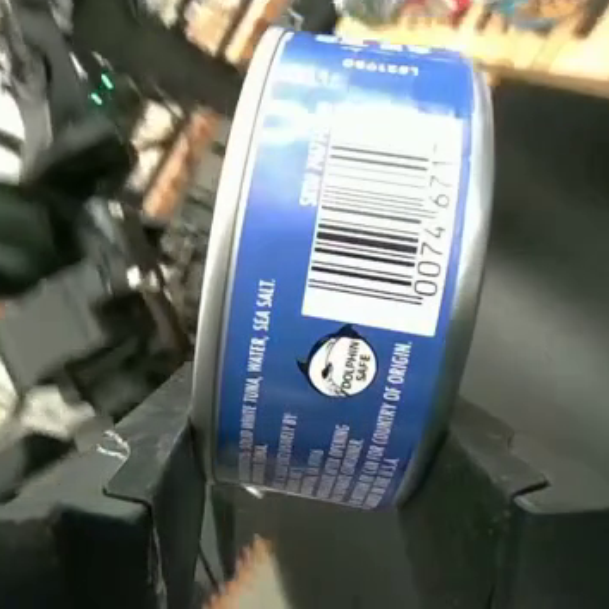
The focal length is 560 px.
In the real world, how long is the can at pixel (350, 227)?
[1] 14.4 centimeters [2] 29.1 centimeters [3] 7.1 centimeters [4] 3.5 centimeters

3

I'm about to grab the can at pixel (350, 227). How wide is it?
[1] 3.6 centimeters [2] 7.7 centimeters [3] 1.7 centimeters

1

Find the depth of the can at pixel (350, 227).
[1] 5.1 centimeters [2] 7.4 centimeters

2

